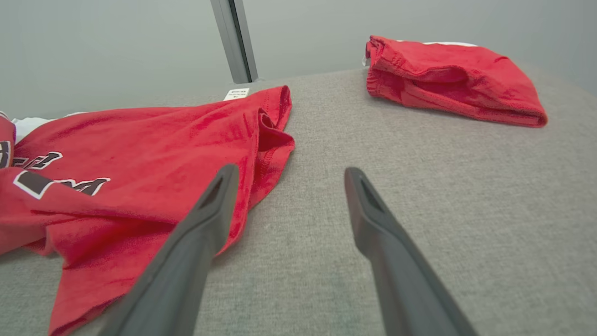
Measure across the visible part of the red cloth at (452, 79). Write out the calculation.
Real size: about 14.0 cm
Endpoints: (369, 67), (536, 91)
Size in the image = sqrt((536 - 369)^2 + (91 - 67)^2) = 169 px
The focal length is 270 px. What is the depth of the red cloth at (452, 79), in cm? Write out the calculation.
Depth = focal length * real size / size in the image = 270 * 14.0 / 169 = 22.4 cm
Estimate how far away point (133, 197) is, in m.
0.17
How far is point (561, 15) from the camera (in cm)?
56.2
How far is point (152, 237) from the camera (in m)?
0.17
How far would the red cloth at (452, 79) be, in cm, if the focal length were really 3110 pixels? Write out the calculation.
Depth = focal length * real size / size in the image = 3110 * 14.0 / 169 = 257.6 cm
